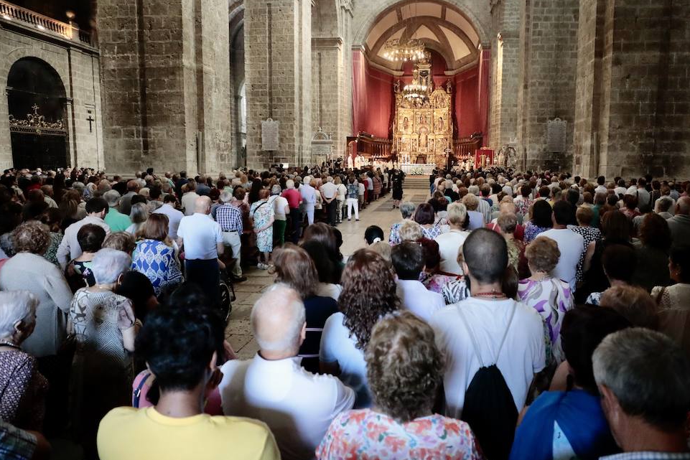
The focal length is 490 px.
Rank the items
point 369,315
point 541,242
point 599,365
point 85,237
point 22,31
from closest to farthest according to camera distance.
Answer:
point 599,365 → point 369,315 → point 541,242 → point 85,237 → point 22,31

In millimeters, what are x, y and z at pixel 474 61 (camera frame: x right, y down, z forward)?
(8346, -10788, 30405)

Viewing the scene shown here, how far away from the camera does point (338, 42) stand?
901 inches

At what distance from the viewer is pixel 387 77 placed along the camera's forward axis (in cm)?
3408

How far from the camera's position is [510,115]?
65.1 feet

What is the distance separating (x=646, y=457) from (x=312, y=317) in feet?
5.92

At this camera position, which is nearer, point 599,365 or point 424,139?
point 599,365

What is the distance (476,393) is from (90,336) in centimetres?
215

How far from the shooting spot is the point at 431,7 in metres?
29.5

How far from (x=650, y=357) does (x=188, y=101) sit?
952cm

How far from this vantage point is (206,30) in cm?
990

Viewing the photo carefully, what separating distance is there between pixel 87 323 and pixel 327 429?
1705 mm

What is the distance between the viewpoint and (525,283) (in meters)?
2.89

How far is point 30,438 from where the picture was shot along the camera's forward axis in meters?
1.77

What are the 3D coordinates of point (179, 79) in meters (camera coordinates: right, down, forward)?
(-3.06, -2.82, 9.36)

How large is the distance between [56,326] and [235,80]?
28529 mm

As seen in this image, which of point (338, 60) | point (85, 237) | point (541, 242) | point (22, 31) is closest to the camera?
point (541, 242)

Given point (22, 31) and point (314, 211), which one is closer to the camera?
point (314, 211)

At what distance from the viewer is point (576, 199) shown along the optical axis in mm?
5682

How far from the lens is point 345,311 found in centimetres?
238

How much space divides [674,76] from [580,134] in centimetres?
183

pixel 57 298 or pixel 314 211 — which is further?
pixel 314 211

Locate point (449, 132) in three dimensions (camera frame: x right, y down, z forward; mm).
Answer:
(7277, -6736, 33036)
